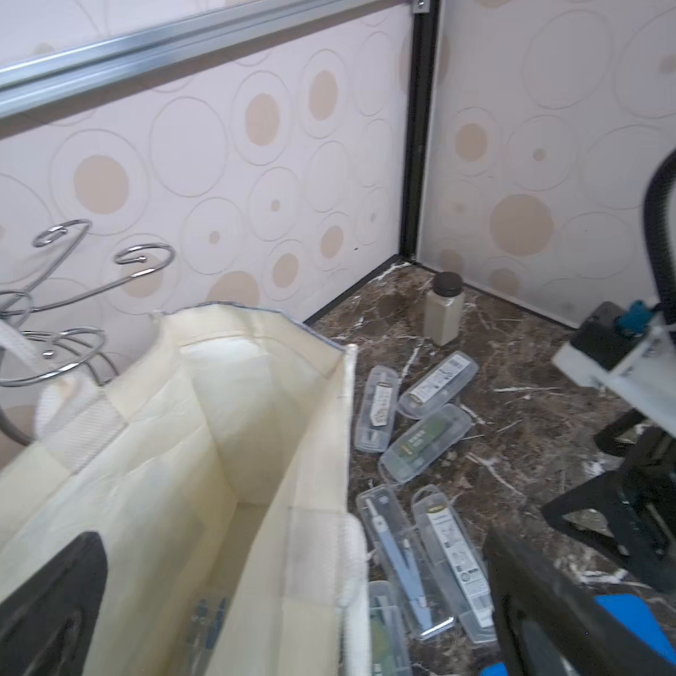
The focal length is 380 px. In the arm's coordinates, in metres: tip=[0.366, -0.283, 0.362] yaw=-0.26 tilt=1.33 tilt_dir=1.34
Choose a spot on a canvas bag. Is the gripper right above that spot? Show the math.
Canvas bag: at (191, 461)
Where the gripper would land: (325, 651)
Offset right in the picture ≈ -0.112 m
Offset up in the picture ≈ 0.141 m
Picture right, in the arm's axes = (cos(yaw), sin(yaw)) = (cos(-0.26), sin(-0.26)) = (0.966, -0.257)
Picture up, in the arm's axes = (-sin(yaw), cos(yaw)) = (0.257, 0.966)
Move = offset right × picture right + offset up × picture up = -0.112 × (0.966, -0.257) + 0.141 × (0.257, 0.966) = (-0.072, 0.165) m
New position = tip + move = (0.366, -0.283) + (-0.072, 0.165) = (0.294, -0.118) m
Length of the move = √((-0.072)² + 0.165²) = 0.180 m
Lined up (within 0.02 m)? 0.180 ≥ 0.02, so no
